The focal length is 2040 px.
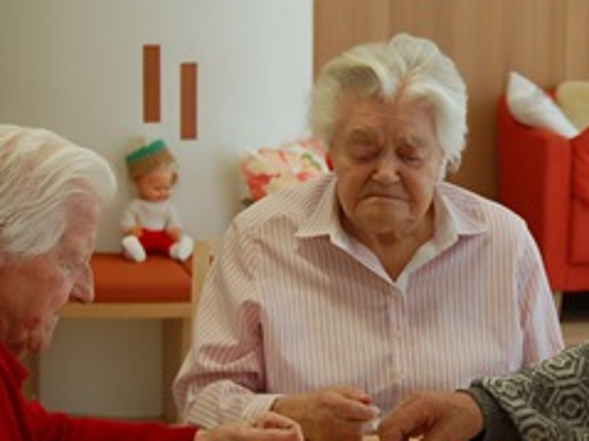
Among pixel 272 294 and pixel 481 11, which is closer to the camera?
pixel 272 294

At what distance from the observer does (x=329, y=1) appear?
8.11 meters

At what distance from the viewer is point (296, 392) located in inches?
122

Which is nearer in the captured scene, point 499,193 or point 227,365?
point 227,365

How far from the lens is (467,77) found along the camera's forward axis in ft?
27.0

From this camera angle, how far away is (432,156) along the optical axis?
3.14 m

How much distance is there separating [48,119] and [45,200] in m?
3.48

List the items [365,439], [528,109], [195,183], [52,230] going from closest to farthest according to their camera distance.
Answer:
[52,230] < [365,439] < [195,183] < [528,109]

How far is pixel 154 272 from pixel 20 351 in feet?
10.5

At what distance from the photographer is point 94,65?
18.8 feet

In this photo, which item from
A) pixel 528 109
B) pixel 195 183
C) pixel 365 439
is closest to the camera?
pixel 365 439

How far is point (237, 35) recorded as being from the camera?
5.79 m

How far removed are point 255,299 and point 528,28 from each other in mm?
5383

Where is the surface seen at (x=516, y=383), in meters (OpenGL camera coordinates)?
(0.30, -0.22, -2.77)

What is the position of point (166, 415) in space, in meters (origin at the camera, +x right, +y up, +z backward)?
(-0.37, -0.57, -5.98)

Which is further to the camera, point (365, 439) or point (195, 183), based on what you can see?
point (195, 183)

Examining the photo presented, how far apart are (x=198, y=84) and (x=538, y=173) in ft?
7.25

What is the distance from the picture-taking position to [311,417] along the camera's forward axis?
9.46 ft

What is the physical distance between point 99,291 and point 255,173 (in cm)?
57

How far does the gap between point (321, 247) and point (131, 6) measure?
2677mm

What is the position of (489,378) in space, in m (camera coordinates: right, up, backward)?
(0.28, -0.23, -2.92)

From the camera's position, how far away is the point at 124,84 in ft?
18.9

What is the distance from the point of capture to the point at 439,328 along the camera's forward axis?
10.3 feet
